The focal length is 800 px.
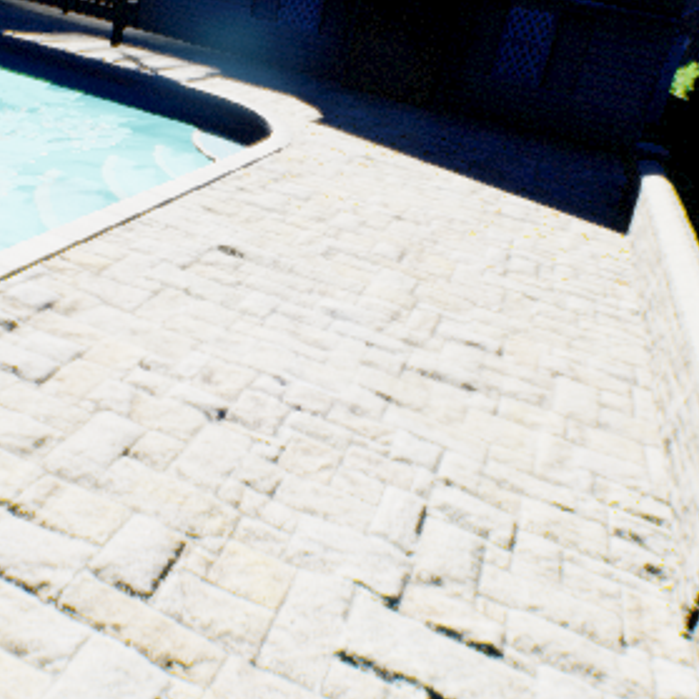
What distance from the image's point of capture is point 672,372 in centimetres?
630

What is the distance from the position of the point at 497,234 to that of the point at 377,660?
6.77 meters

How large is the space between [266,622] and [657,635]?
1.94 metres

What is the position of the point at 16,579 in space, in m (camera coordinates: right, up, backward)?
(-1.44, -0.96, -3.56)

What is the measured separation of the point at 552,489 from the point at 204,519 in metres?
2.21

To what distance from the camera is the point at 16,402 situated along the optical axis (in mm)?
4584

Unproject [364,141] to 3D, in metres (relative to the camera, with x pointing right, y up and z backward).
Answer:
(0.23, 3.40, -12.71)

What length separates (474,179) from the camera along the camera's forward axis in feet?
39.6

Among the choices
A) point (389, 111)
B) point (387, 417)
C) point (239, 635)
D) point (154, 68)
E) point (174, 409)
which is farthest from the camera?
point (389, 111)

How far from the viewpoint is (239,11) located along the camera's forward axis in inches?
694

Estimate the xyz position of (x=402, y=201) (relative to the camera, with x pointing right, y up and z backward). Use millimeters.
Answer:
(639, 1904, -10086)

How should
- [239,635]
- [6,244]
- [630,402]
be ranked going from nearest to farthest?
1. [239,635]
2. [630,402]
3. [6,244]

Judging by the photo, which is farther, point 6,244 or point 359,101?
point 359,101

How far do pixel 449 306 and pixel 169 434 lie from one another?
3.43 metres

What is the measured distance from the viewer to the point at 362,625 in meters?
3.92

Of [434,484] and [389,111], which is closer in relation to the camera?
[434,484]

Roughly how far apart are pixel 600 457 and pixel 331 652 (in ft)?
8.92

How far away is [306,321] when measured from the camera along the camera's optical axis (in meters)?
6.43

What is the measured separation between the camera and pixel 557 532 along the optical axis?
4915 mm

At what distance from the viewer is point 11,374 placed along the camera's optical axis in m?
4.79

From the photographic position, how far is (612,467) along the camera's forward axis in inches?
224

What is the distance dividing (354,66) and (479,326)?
11444mm

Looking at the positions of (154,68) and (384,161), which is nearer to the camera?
(384,161)
